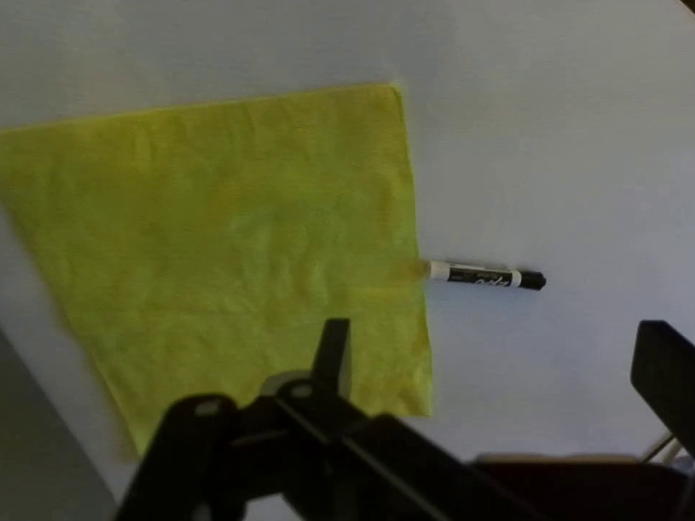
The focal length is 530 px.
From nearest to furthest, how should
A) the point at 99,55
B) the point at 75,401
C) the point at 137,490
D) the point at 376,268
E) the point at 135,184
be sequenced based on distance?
the point at 137,490 → the point at 99,55 → the point at 135,184 → the point at 376,268 → the point at 75,401

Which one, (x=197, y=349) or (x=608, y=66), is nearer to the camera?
(x=608, y=66)

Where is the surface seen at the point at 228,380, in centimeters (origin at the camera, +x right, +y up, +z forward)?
(-11.8, -12.1, 54.5)

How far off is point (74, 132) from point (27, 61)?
0.05 metres

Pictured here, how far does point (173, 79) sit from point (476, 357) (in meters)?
0.39

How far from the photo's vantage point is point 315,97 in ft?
1.37

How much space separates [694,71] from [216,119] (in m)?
0.39

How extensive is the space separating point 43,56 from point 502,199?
14.55 inches

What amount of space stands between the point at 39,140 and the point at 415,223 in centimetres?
30.0

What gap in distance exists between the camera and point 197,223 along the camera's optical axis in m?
0.46

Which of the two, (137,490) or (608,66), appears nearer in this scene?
(137,490)

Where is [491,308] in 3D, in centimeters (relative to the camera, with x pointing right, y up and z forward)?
(14.6, -4.9, 52.9)

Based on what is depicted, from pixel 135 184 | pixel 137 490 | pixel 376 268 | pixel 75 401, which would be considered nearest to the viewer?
pixel 137 490

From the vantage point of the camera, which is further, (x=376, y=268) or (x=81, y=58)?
(x=376, y=268)

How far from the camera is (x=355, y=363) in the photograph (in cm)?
54.4

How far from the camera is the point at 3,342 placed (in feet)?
1.67

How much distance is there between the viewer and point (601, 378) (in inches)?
23.00

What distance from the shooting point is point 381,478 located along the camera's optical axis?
0.08m

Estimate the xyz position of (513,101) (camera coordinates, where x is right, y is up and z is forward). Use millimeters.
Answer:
(136, 130, 426)

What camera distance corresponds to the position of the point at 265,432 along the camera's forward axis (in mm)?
113

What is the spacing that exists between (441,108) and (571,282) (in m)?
0.23

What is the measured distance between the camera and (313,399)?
113mm

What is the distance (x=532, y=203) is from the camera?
0.47 metres
